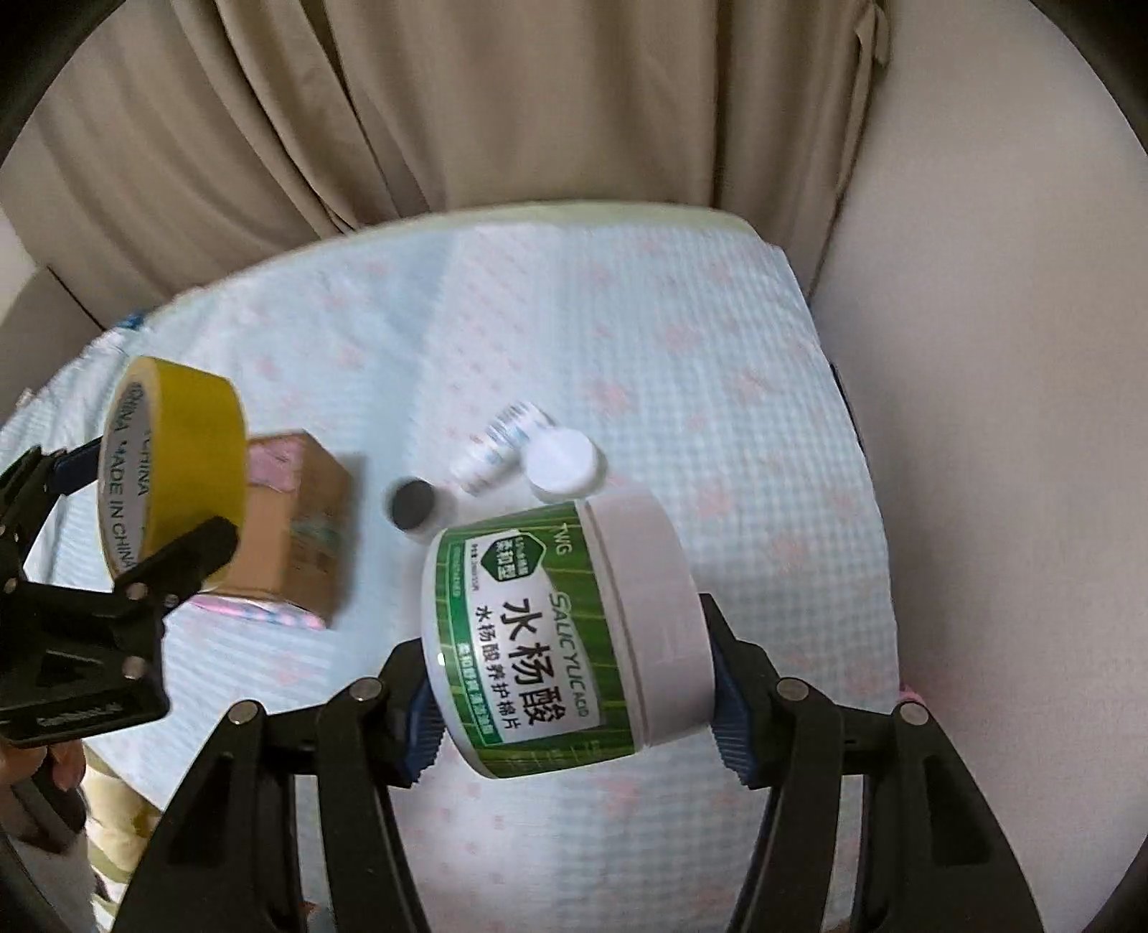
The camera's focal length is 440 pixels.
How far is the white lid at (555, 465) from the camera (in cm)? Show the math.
Physical size ~ 7.5 cm
Endpoints: (523, 474), (602, 453)
Apparent size = sqrt((602 - 523)**2 + (474 - 453)**2) = 82 px
Depth = focal length * physical size / apparent size = 440 * 7.5 / 82 = 40.2 cm
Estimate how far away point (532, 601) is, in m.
0.08
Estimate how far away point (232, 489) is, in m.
0.11
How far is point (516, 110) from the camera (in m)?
0.49
